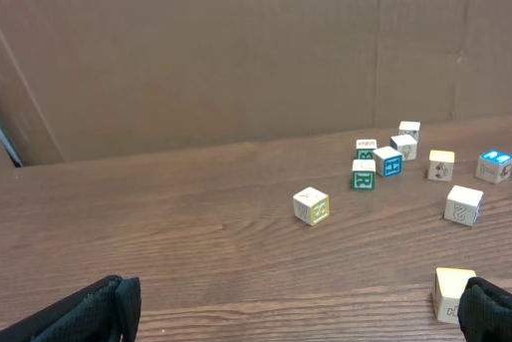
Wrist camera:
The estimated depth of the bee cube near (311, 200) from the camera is 38 centimeters.
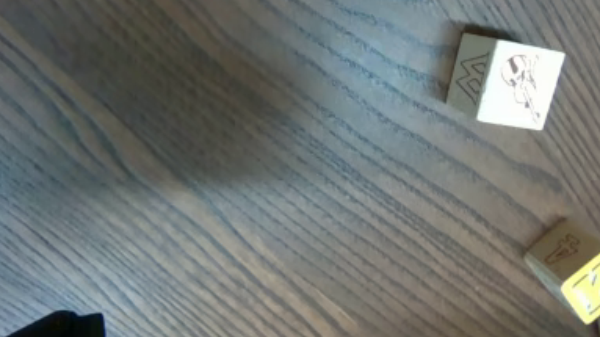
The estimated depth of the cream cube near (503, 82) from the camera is 19 centimeters.
